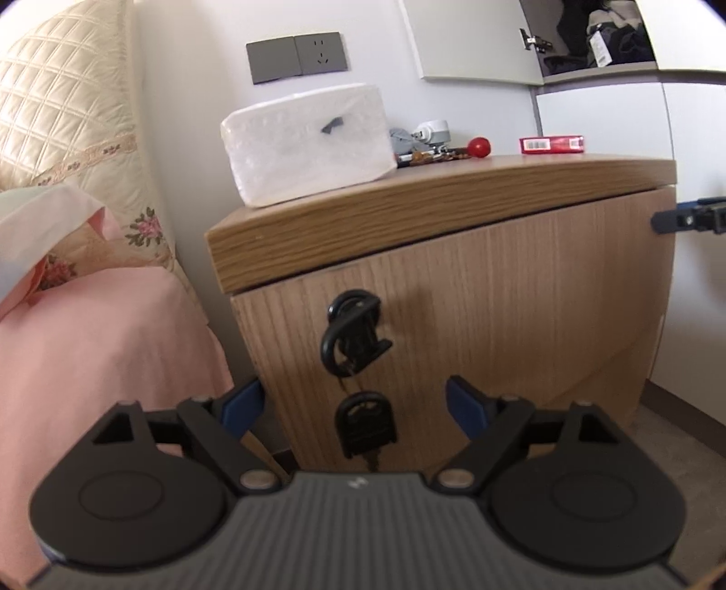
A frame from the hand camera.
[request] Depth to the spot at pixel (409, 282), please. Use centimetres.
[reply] Estimated at 14.7 centimetres.
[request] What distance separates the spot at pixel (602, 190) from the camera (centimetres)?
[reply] 17.9 centimetres, roughly.
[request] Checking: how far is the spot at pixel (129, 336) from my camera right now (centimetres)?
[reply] It's 19.8 centimetres away.
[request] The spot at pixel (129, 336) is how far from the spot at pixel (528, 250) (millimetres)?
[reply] They're about 266 millimetres apart.
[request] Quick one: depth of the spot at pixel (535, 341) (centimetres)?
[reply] 19.1 centimetres, roughly.
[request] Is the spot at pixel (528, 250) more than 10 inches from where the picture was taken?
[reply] no
